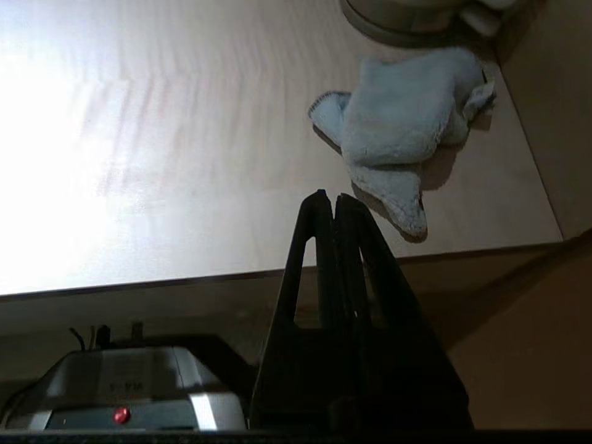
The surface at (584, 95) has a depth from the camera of 291 mm.
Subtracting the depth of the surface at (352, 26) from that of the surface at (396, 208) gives -95 mm.
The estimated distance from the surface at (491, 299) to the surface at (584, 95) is 263 mm.
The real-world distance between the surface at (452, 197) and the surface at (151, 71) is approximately 308 mm.
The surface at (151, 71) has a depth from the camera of 391 mm.
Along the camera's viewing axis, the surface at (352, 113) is 308 mm out.
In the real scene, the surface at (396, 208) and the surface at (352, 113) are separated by 82 mm, point to point.
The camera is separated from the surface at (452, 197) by 345 mm.
